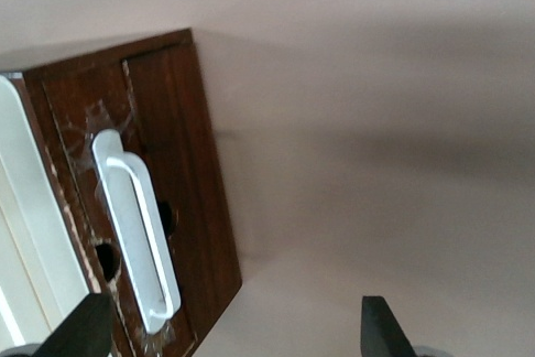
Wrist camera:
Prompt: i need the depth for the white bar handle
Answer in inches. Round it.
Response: approx. 15 inches

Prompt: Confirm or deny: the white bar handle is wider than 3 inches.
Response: no

